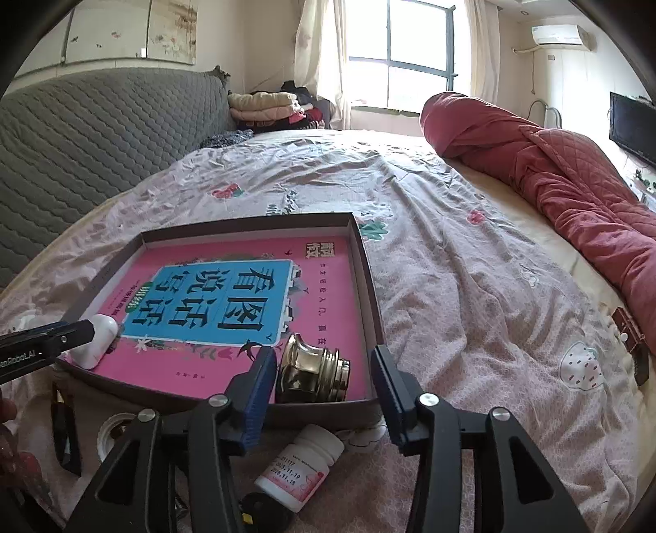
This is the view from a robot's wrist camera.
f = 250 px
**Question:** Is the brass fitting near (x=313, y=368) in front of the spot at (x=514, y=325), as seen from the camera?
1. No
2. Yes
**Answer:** 2

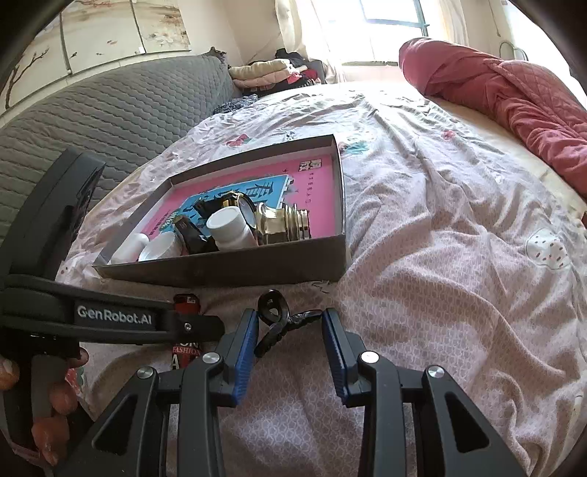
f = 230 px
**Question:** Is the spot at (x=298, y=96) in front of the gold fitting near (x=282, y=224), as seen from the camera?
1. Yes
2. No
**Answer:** 2

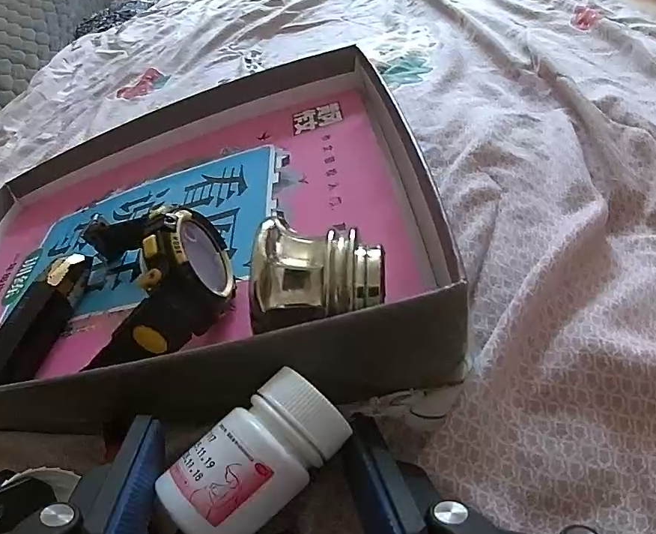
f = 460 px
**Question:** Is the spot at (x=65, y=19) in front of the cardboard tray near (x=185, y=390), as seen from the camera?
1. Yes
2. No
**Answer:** 2

